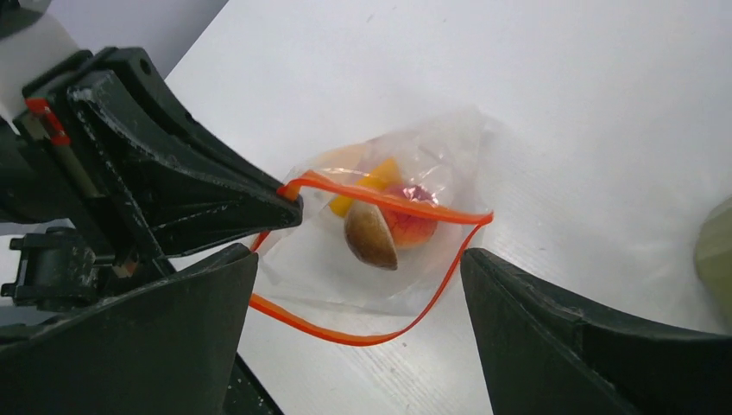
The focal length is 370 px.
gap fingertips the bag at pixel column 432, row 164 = 11.4 in.
